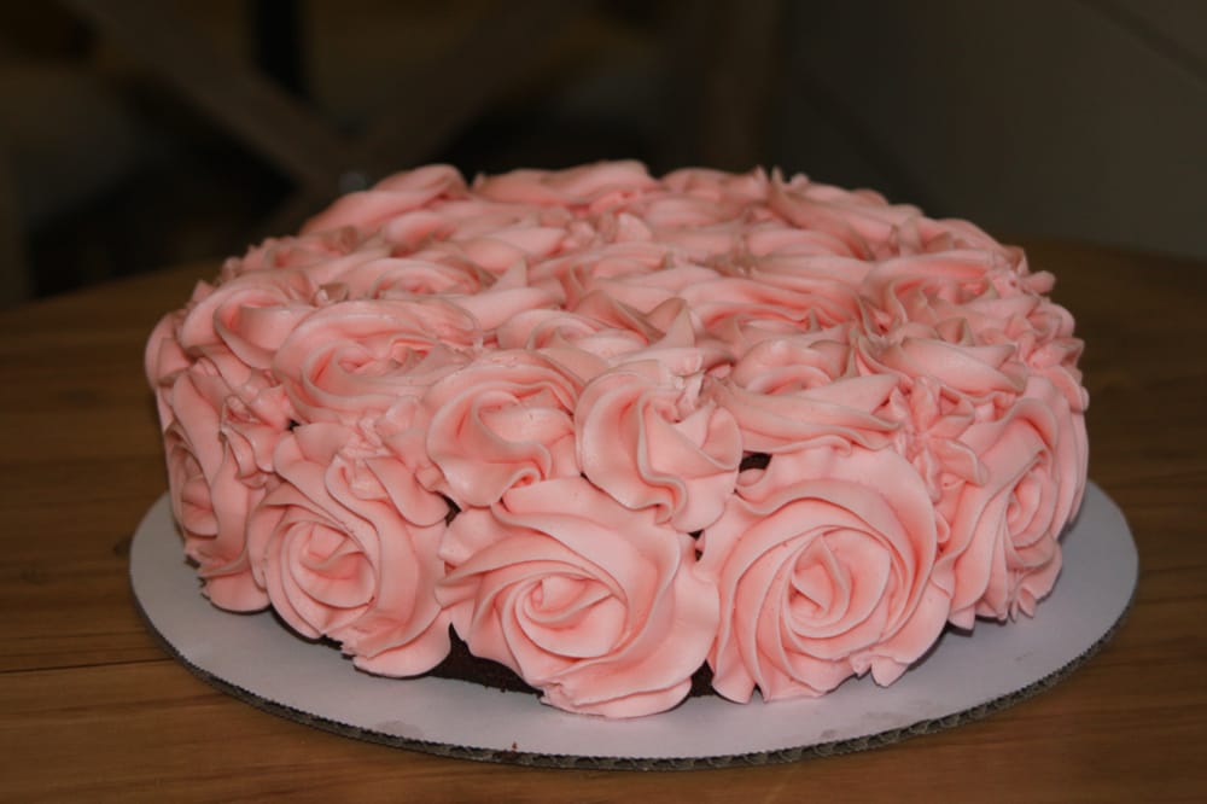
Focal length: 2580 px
Operator: Estimate the camera's range to the cake board at <659, 737>.
Robot: Estimated at 635 millimetres.
Operator: What's the physical length of the pink rose decoration at <579, 598>?
Robot: Around 71 millimetres, longest side.
